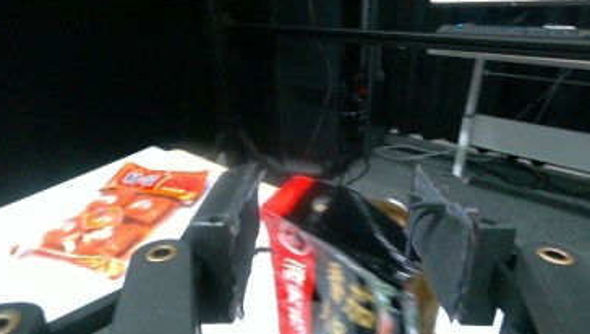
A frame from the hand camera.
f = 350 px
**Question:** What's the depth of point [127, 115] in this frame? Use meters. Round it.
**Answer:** 1.39 m

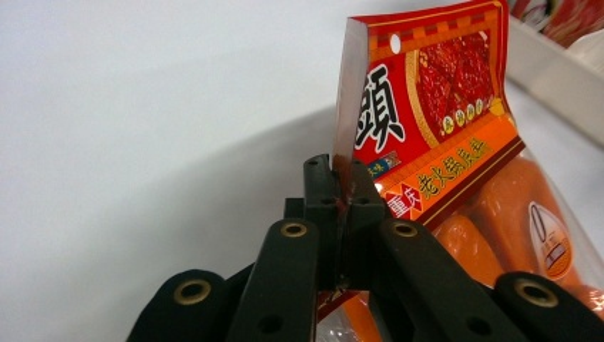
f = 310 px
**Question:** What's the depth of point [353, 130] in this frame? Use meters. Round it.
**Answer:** 0.10 m

